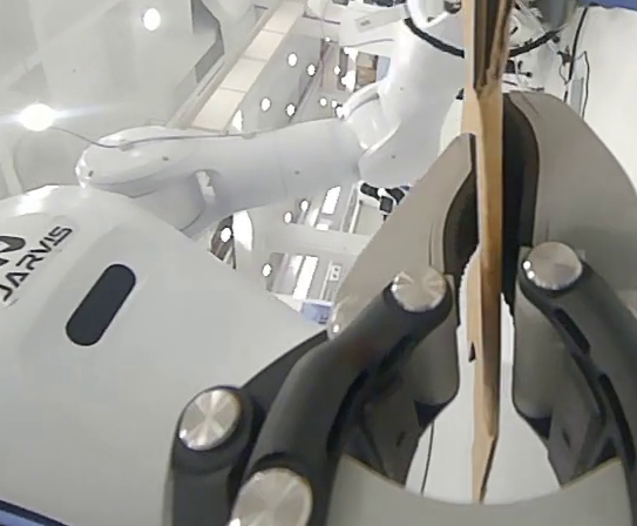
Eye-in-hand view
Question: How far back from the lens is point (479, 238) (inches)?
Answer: Close to 4.2 in.

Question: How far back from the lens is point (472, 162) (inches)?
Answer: Close to 4.2 in.

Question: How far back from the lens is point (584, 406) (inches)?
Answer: Close to 3.1 in.

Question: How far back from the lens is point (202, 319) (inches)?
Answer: Close to 19.6 in.

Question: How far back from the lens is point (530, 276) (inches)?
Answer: Close to 3.3 in.

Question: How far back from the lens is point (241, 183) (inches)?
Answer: Close to 27.9 in.

